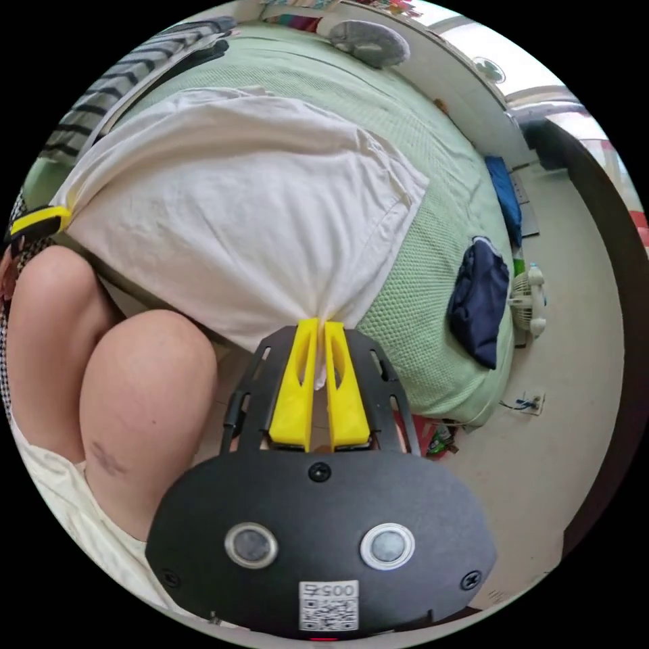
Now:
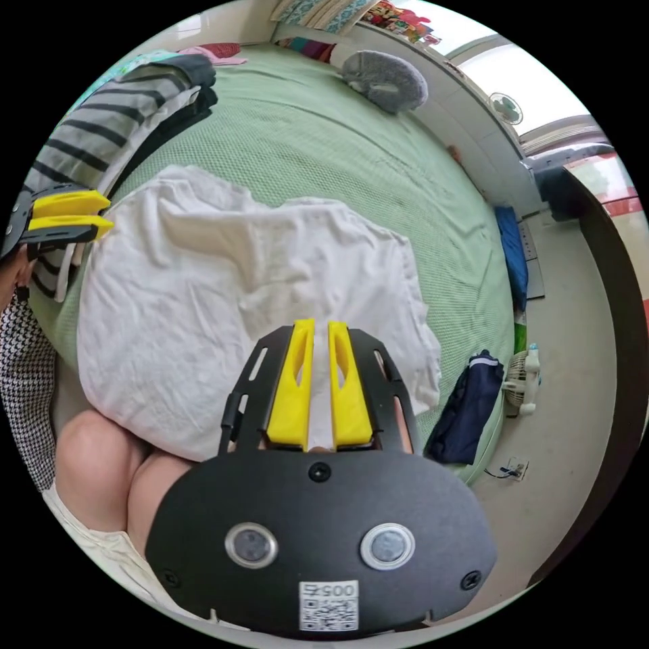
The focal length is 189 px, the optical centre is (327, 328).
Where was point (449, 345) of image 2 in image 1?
[449, 213]
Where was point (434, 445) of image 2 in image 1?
[455, 311]
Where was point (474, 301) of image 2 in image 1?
[467, 198]
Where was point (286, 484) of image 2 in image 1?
on the gripper
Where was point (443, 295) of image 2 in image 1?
[434, 173]
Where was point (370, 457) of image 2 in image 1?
on the gripper
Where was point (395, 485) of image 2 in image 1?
on the gripper
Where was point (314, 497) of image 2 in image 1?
on the gripper
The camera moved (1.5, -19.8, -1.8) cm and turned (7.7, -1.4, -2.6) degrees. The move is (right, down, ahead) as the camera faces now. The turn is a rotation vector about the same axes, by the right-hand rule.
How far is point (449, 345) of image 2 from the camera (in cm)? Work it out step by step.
In image 1: (449, 213)
Lens distortion: too large to triangulate
Depth ≈ 31.1 cm
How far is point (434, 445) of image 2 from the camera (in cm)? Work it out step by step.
In image 1: (455, 311)
Lens distortion: too large to triangulate
Depth ≈ 27.7 cm
